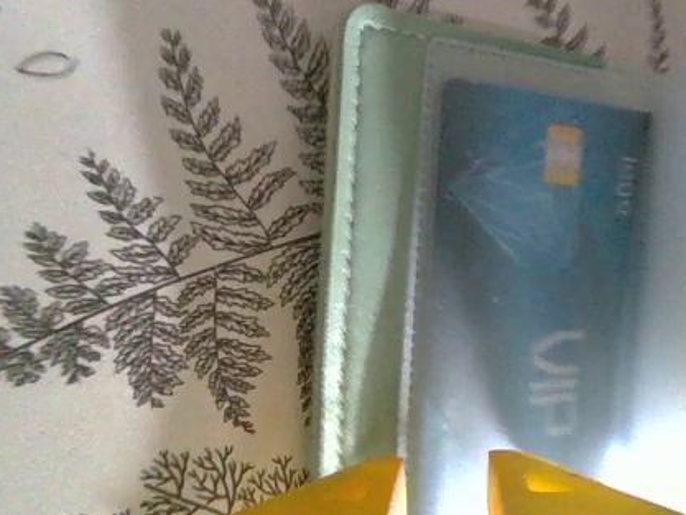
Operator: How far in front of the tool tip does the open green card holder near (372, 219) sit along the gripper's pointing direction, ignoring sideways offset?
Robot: Around 3.2cm
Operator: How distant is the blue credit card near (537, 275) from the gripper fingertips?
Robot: Around 4.8cm
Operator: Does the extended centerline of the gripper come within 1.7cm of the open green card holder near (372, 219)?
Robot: No
